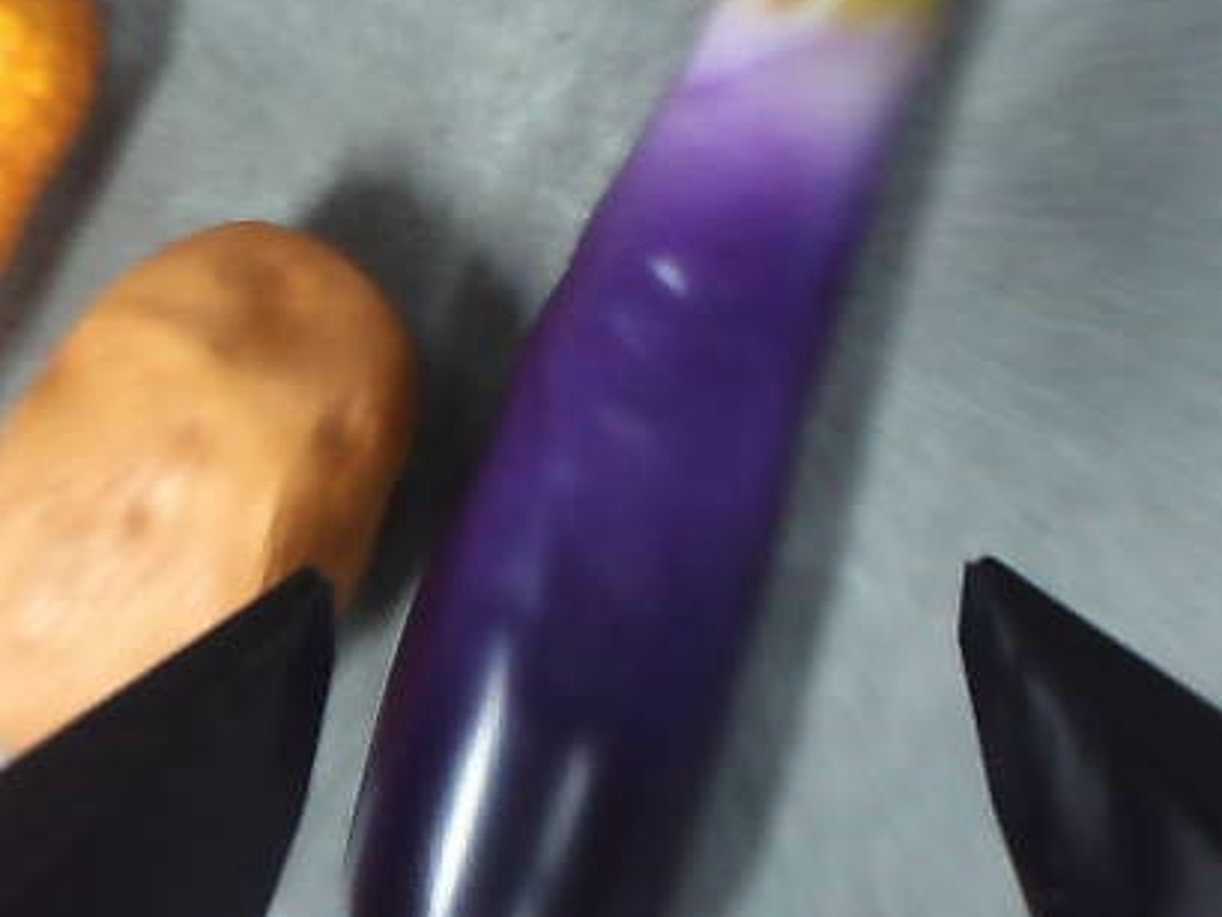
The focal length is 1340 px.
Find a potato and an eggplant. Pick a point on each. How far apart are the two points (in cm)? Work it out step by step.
Potato: at (189, 473), depth: about 19.2 cm
Eggplant: at (652, 473), depth: about 17.6 cm
Offset in the image plane: about 6.6 cm
Depth offset = 19.2 - 17.6 = 1.6 cm
Total distance = sqrt(offset in the image plane^2 + depth offset^2) = sqrt(6.6^2 + 1.6^2) = 6.8 cm
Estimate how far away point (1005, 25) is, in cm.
20.4
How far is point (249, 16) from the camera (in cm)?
24.3
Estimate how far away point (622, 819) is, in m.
0.167
